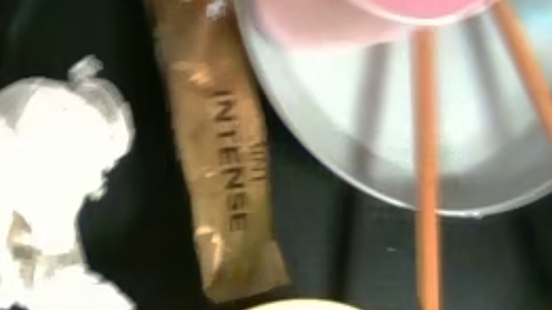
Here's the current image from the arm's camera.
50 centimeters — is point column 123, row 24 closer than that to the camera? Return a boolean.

true

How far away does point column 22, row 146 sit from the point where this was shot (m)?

0.205 meters.

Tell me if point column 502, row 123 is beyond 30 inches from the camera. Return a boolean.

false

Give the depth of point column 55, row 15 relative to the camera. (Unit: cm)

Somewhere near 26.1 centimeters.

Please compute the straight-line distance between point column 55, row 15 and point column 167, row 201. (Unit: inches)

Best guess: 3.2 inches.

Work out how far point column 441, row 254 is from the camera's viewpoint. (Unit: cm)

Roughly 30.5 centimeters.

